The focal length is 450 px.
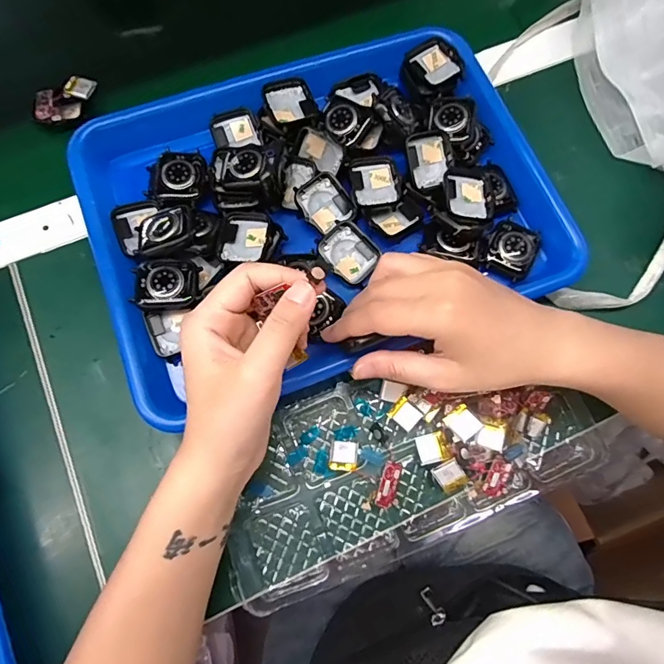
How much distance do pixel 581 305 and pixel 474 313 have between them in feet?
0.465

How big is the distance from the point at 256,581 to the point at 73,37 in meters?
1.025

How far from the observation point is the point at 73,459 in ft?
1.021

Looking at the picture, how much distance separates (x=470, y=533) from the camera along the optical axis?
0.450 metres

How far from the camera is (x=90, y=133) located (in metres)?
0.333

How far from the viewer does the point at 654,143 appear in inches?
13.91

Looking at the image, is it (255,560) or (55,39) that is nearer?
(255,560)

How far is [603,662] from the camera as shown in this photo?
26.0cm

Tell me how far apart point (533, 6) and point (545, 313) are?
0.810 m

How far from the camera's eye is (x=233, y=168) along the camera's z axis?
0.329m

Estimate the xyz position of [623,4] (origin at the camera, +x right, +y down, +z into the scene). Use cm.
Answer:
(23.1, -26.0, 36.0)

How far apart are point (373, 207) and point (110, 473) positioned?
26.3cm

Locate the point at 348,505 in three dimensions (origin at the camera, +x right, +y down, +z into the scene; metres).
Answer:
(0.011, 0.118, 0.309)

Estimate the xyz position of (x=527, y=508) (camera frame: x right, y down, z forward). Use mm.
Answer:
(201, 182, 466)

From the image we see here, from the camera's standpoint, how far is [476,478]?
31.4 cm

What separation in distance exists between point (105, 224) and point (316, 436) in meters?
0.210

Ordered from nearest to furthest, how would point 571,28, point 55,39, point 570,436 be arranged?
point 570,436 → point 571,28 → point 55,39

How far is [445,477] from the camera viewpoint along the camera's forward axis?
30.2cm

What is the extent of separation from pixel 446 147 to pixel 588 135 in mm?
153

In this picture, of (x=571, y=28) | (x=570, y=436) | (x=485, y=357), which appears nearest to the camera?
(x=485, y=357)

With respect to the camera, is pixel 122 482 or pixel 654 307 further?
pixel 654 307

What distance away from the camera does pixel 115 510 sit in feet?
0.988

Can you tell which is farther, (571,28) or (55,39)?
(55,39)
